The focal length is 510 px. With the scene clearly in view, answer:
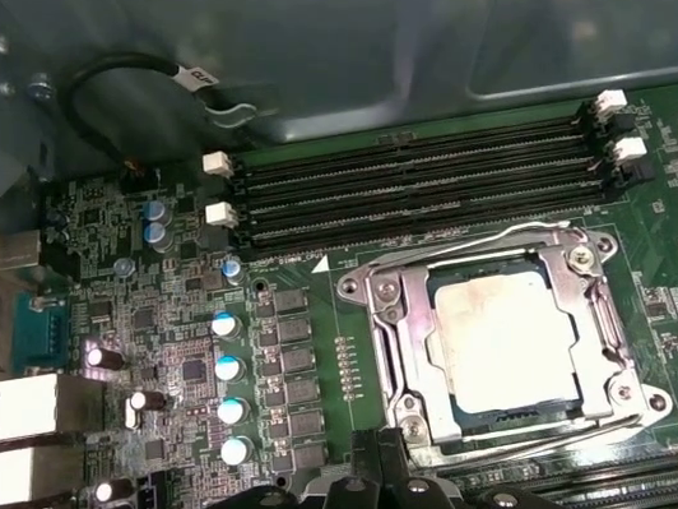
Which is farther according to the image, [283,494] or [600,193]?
[600,193]

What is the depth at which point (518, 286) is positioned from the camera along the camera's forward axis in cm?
17.2

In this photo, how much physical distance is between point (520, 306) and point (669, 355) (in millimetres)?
55

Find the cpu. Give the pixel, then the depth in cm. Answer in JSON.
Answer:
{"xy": [505, 343], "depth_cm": 16.7}

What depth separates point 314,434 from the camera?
0.163m

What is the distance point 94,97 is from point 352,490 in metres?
0.139

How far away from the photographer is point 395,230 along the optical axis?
0.189m

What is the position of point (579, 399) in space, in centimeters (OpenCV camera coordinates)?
(7.8, 4.7, 16.2)

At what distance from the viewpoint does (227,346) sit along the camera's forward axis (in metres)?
0.179

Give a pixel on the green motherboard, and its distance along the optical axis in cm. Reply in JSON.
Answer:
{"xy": [168, 323], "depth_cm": 18.3}

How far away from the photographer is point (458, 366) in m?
0.166

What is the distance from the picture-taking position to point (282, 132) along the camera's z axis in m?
0.202

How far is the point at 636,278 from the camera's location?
17.9 cm

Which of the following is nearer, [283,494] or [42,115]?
[283,494]

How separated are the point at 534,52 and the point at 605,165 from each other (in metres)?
0.049

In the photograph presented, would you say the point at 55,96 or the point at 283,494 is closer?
the point at 283,494

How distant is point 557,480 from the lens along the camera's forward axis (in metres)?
0.158

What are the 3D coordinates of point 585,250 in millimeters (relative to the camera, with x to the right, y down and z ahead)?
(88, -1, 178)
